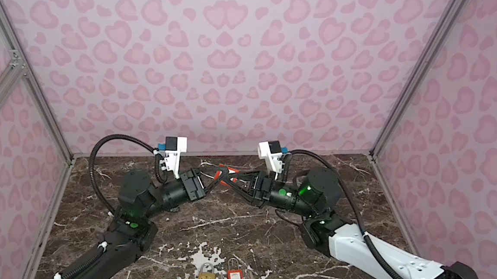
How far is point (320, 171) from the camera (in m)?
0.617
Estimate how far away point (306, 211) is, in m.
0.666
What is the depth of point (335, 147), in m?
1.262
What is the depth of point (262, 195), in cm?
65.2
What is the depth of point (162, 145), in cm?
68.4
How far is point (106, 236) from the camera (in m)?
0.588
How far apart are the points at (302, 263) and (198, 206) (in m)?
0.369
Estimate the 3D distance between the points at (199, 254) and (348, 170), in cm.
64.1
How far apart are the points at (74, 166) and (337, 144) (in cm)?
100.4
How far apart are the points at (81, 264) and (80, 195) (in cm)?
65.2
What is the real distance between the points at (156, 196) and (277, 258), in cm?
51.2
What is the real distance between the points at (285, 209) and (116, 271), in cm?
35.7
